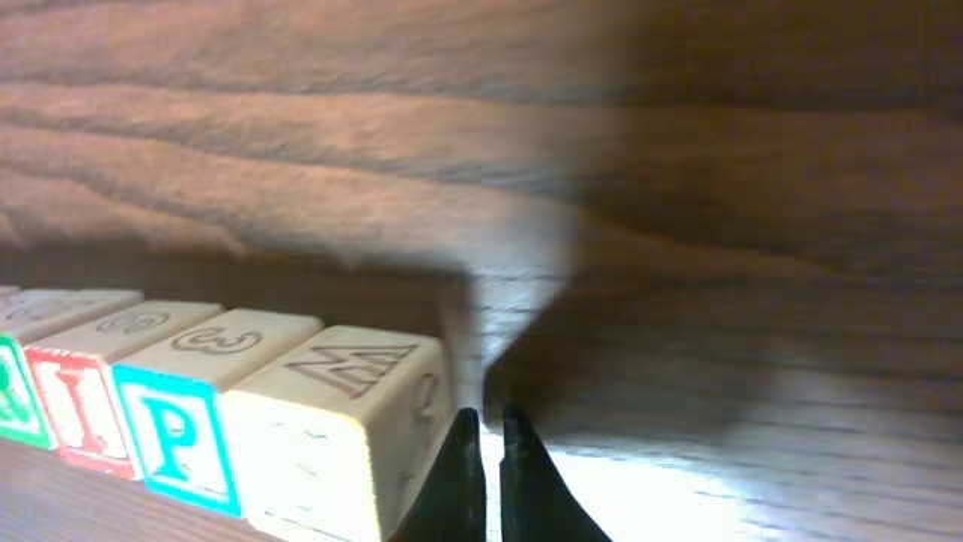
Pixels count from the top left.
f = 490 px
What translation, sideways and vertical only, points the jaws at the cube @ column 172, row 378? 5.5cm left / 1.6cm up
Where along the depth axis is the cube @ column 172, row 378, counting from the camera? 8.9cm
